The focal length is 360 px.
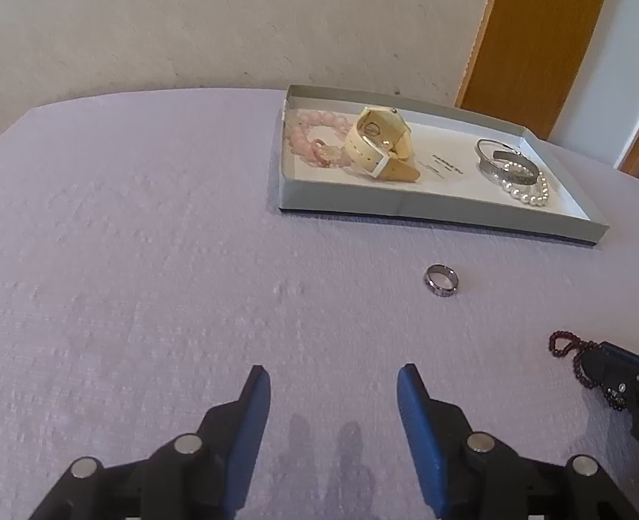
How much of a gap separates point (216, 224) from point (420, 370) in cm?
15.3

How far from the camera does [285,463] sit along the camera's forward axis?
134mm

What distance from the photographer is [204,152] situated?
0.952 feet

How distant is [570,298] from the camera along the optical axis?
224mm

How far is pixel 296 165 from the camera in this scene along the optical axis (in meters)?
0.284

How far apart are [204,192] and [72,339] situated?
139 millimetres

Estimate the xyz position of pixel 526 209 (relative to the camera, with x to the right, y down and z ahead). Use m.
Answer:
(0.157, -0.041, 0.244)

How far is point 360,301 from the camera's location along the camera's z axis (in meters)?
0.199

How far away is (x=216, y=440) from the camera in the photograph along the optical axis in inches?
3.04

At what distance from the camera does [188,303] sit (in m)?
0.184

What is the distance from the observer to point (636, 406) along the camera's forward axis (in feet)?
0.394

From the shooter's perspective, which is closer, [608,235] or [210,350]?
[210,350]

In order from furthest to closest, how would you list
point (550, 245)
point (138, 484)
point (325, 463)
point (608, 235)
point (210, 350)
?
point (608, 235) → point (550, 245) → point (210, 350) → point (325, 463) → point (138, 484)

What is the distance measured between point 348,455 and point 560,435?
0.121 meters

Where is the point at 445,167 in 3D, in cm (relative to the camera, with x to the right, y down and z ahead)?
(11.7, -8.8, 31.9)

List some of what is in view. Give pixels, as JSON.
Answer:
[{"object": "ring", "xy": [441, 281]}]

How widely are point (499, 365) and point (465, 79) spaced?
39.0 cm

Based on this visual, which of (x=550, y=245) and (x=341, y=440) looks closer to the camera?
(x=341, y=440)
